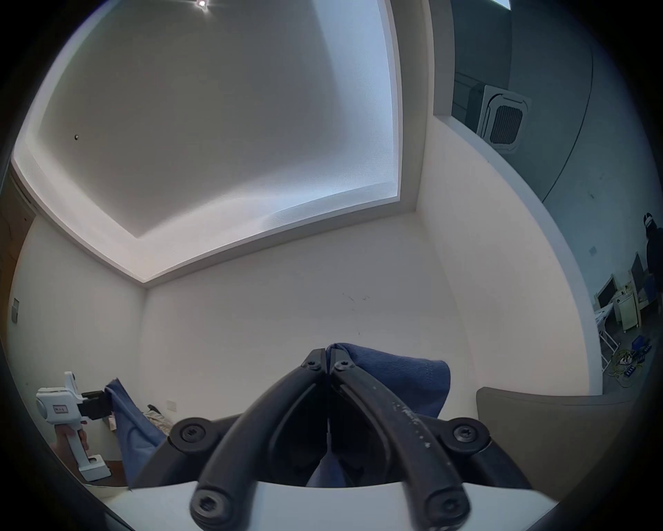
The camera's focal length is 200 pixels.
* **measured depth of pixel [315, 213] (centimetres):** 160
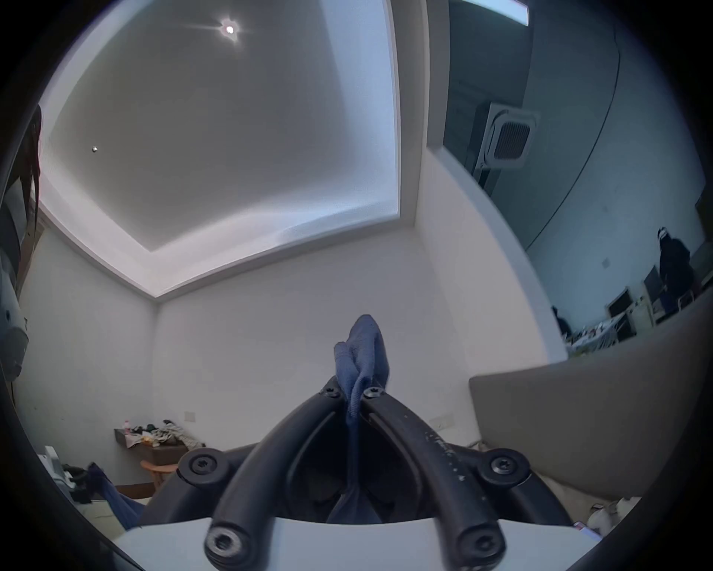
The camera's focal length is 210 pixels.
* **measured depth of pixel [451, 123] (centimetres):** 245
